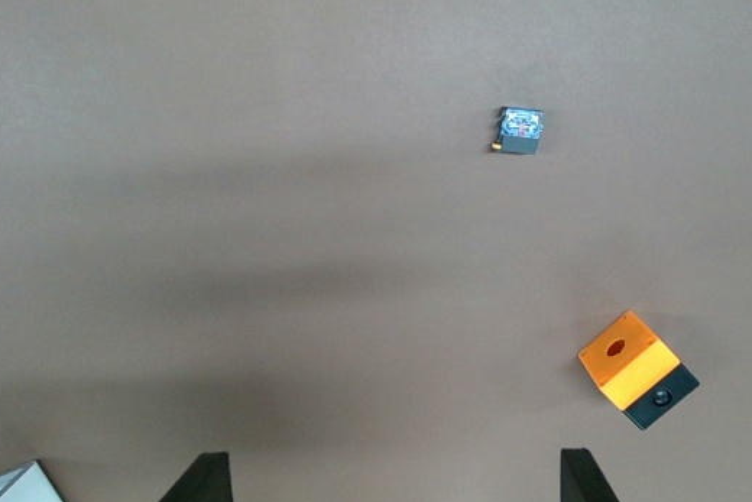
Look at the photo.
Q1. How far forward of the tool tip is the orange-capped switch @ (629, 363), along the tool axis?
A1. Approximately 0.339 m

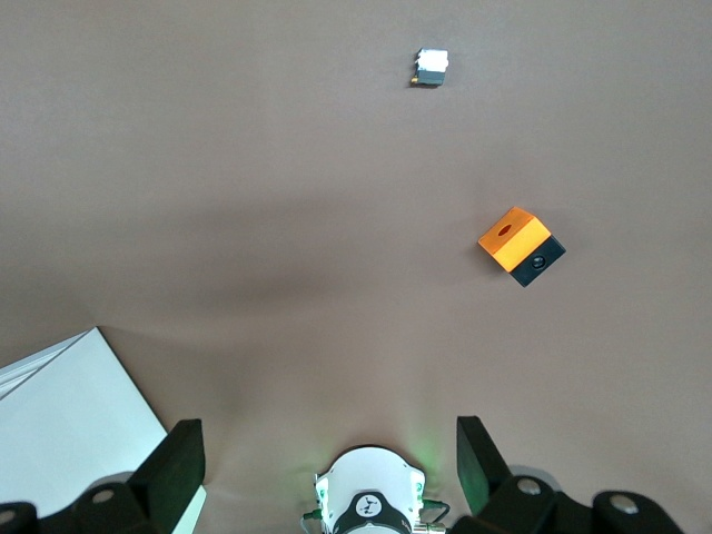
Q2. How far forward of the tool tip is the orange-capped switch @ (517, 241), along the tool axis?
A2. Approximately 0.386 m

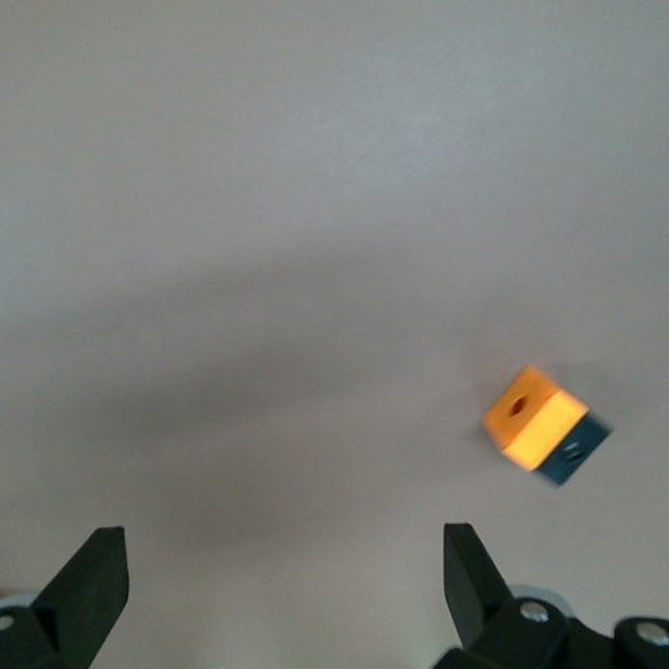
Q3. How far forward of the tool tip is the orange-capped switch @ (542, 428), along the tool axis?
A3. Approximately 0.302 m

